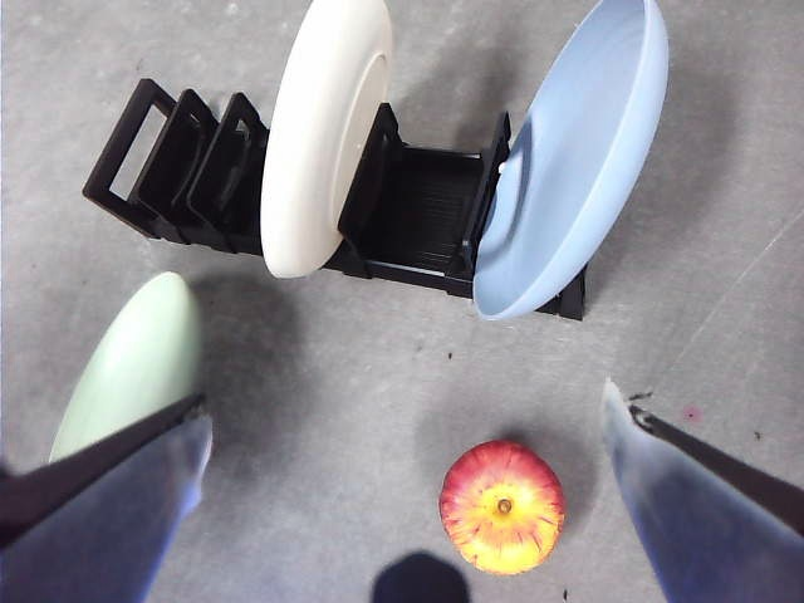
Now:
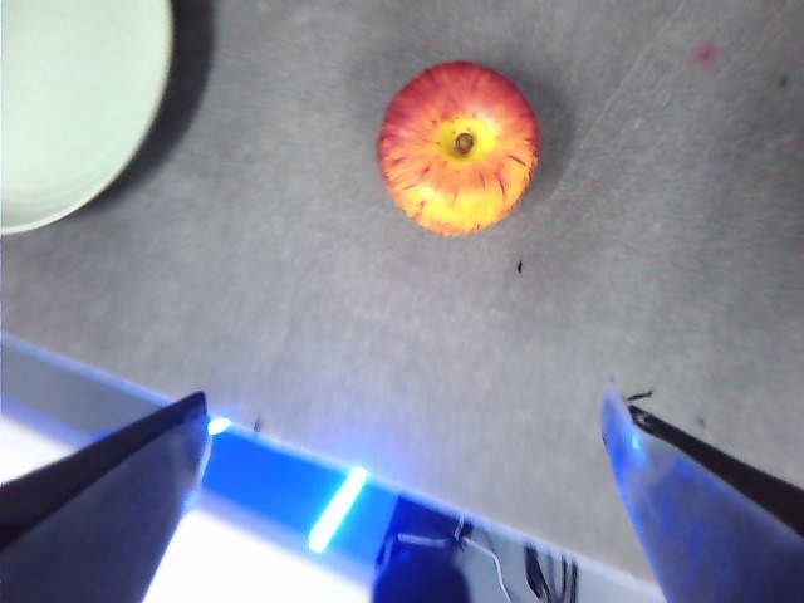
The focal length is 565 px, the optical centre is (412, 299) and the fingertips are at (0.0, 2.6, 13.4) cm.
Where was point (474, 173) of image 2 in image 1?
[514, 533]
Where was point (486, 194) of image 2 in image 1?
[525, 548]
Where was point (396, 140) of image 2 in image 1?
[453, 505]
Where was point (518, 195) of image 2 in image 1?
[551, 545]
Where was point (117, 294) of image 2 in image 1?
out of view
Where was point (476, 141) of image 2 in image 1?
[513, 505]
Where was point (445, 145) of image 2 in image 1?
[490, 507]
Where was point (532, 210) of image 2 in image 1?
[570, 543]
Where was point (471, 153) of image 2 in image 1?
[510, 514]
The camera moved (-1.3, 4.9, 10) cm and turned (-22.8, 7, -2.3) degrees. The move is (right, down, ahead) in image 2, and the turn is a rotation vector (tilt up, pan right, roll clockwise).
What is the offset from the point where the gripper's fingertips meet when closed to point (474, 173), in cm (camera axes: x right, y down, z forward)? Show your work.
Same point in image 1: (514, 533)
Lens distortion: small
With the camera's turn undone = (514, 533) rotated by (22.8, -7, 2.3) degrees = (434, 297)
Shift in y = 297 - 173 = 124 px
Pixels from centre = 297 - 299 = -2 px
Depth = (focal length · move down - pixels from centre · move ahead) / shift = (565 · 4.9 - (-2) · 10) / 124 = (2768.5 - (-20)) / 124 = 2788.5 / 124 = 22.5 cm
Right of the camera = (x - centre x) · depth / focal length = (474 - 412) · 22.5 / 565 = 2.5 cm
Down from the camera = (y - centre y) · depth / focal length = (173 - 299) · 22.5 / 565 = -5.0 cm
Offset = (right, down, depth) - fingertips = (2.5, -5.0, 22.5) - (0.0, 2.6, 13.4) = (2.5, -7.6, 9.1) cm
Is that point where the fingertips would close? no
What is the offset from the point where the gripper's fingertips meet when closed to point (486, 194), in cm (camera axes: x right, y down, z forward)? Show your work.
Same point in image 1: (525, 548)
Lens distortion: small
With the camera's turn undone = (525, 548) rotated by (22.8, -7, 2.3) degrees = (442, 309)
Shift in y = 309 - 194 = 115 px
Pixels from centre = 309 - 299 = 10 px
Depth = (focal length · move down - pixels from centre · move ahead) / shift = (565 · 4.9 - 10 · 10) / 115 = (2768.5 - 100) / 115 = 2668.5 / 115 = 23.2 cm
Right of the camera = (x - centre x) · depth / focal length = (486 - 412) · 23.2 / 565 = 3.0 cm
Down from the camera = (y - centre y) · depth / focal length = (194 - 299) · 23.2 / 565 = -4.3 cm
Offset = (right, down, depth) - fingertips = (3.0, -4.3, 23.2) - (0.0, 2.6, 13.4) = (3.0, -6.9, 9.8) cm
Is that point where the fingertips would close? no
